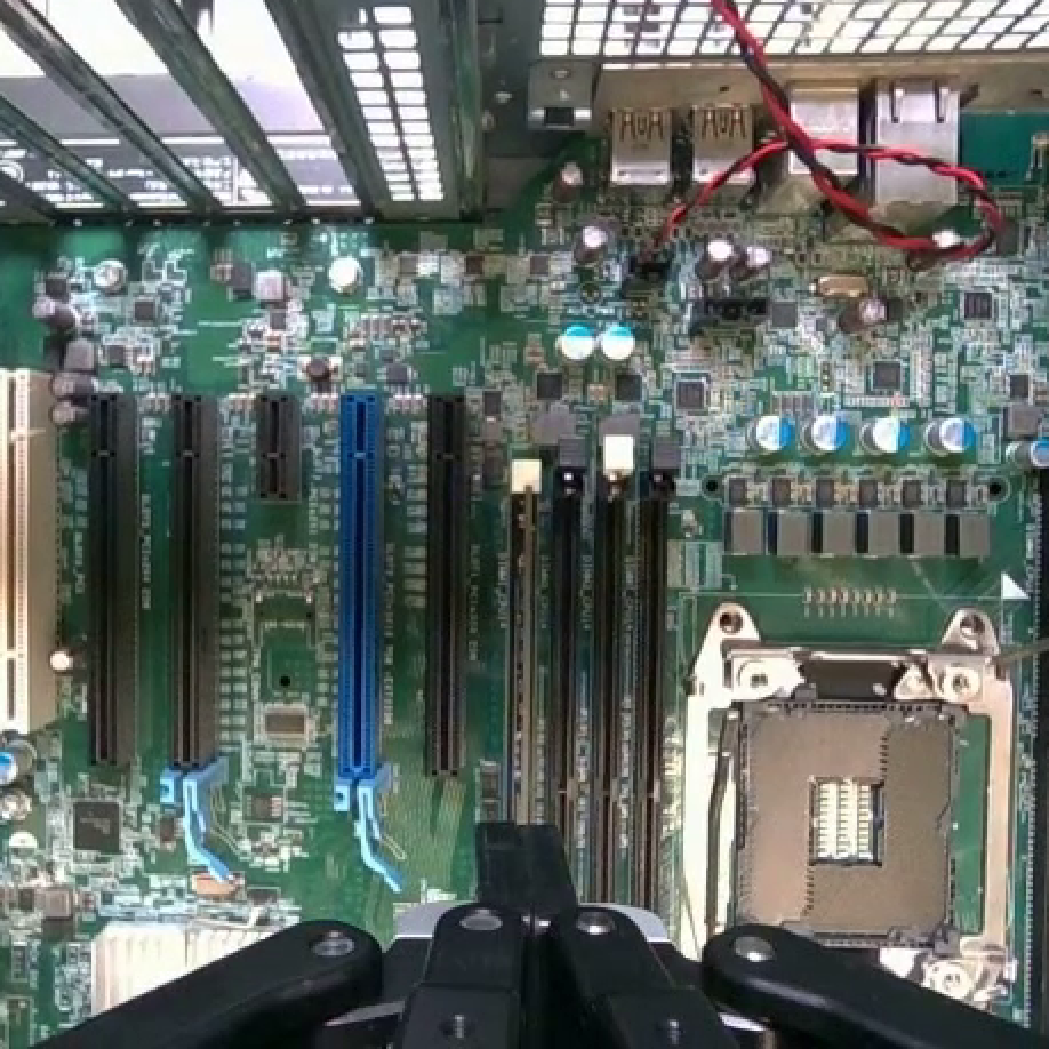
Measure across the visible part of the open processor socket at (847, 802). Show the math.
True size ≈ 7.7 cm
Edge pixels: (682, 798), (1008, 807)
Size in pixels = √((1008 - 682)² + (807 - 798)²) = 326 px
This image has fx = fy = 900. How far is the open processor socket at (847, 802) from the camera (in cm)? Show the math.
Depth = focal length · true size / size in pixels = 900 · 7.7 / 326 = 21.3 cm
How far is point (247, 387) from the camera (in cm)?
22.1
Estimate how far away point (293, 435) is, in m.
0.215
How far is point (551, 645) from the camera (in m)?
0.216
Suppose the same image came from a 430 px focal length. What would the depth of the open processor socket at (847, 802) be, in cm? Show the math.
Depth = focal length · true size / size in pixels = 430 · 7.7 / 326 = 10.2 cm
